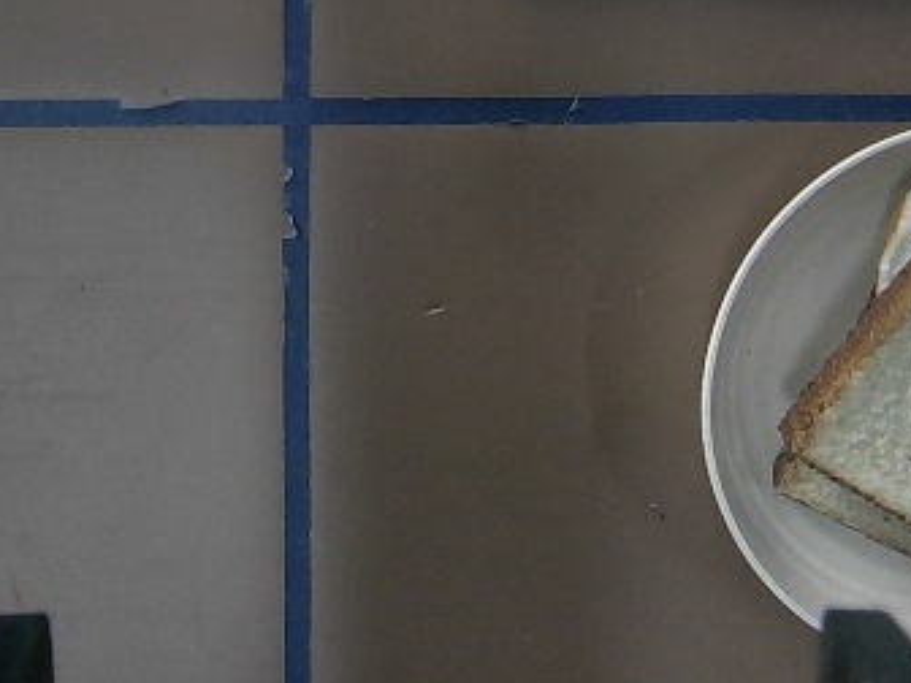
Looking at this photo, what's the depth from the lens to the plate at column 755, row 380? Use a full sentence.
The camera is separated from the plate at column 755, row 380 by 45.9 cm.
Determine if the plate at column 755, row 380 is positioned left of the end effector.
no
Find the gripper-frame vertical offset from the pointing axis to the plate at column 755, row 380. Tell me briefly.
It's 4.2 cm down.
